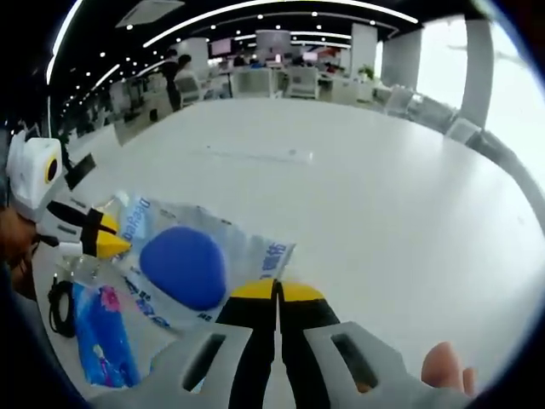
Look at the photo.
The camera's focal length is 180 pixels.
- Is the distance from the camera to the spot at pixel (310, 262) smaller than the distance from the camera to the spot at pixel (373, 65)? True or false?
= true
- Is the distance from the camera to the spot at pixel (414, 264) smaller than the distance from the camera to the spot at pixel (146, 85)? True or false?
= true
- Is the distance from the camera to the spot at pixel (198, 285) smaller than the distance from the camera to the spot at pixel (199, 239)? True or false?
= true
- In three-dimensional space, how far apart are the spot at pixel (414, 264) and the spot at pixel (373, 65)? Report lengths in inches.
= 221.6
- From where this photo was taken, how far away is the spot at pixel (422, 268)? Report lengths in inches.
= 6.2
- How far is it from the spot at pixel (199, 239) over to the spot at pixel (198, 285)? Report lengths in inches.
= 1.9
